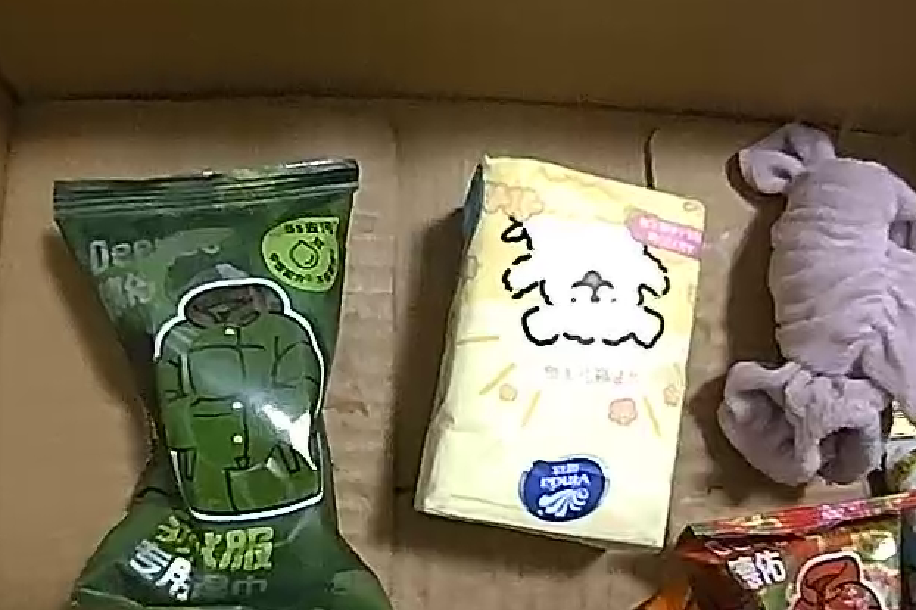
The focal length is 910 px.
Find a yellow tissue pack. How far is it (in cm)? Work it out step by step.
Position in the image: (551, 432)
Edges: (537, 534), (598, 178)
Apparent span = sqrt((598 - 537)^2 + (534 - 178)^2) = 361 px
Physical span ≈ 8.8 cm
Depth = focal length * physical span / apparent span = 910 * 8.8 / 361 = 22.2 cm
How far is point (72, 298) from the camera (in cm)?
25.1
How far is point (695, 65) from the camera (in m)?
0.233
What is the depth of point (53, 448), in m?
0.244
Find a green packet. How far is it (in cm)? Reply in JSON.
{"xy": [217, 279], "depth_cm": 21.7}
